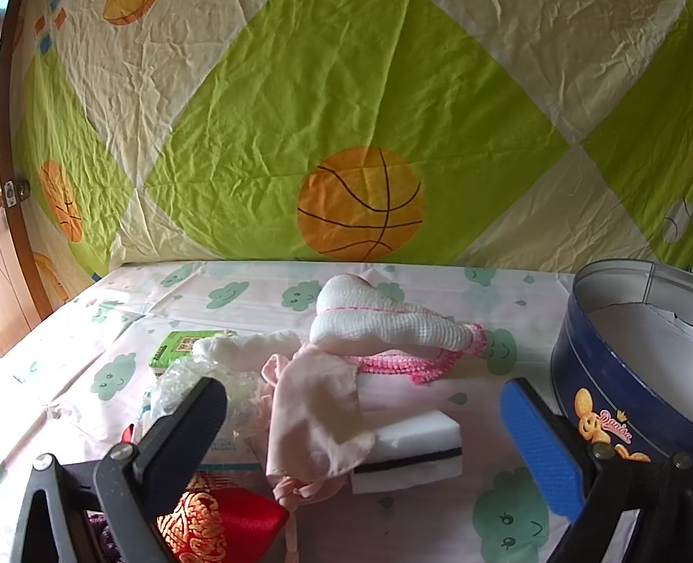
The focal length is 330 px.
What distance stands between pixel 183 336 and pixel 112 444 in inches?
4.51

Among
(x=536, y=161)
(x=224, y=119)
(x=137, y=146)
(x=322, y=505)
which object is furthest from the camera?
(x=137, y=146)

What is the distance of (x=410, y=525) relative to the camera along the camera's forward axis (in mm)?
134

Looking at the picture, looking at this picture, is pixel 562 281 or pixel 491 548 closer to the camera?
pixel 491 548

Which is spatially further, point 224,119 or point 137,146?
point 137,146

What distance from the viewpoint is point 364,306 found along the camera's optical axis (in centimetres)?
20.8

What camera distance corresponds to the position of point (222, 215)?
1.313 feet

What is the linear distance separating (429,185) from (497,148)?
8.8cm

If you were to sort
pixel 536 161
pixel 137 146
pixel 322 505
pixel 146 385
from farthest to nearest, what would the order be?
pixel 137 146, pixel 536 161, pixel 146 385, pixel 322 505

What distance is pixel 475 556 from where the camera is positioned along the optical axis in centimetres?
11.1

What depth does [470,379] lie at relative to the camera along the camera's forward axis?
0.756ft

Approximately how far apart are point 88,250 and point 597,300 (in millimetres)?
782

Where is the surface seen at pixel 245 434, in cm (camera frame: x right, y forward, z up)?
(-4.9, 14.1, -7.3)

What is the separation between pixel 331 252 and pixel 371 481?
312mm

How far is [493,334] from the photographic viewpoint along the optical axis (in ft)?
0.907

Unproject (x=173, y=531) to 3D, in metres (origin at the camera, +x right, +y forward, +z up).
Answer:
(-0.074, 0.093, -0.103)

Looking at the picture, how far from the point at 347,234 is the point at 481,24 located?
0.290 meters

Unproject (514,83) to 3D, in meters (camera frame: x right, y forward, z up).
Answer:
(0.171, 0.264, 0.207)

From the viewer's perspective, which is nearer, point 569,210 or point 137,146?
point 569,210

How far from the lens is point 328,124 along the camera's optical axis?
12.69 inches

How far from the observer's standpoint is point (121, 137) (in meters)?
0.360

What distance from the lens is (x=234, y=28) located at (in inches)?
10.99

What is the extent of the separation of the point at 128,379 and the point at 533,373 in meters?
0.350
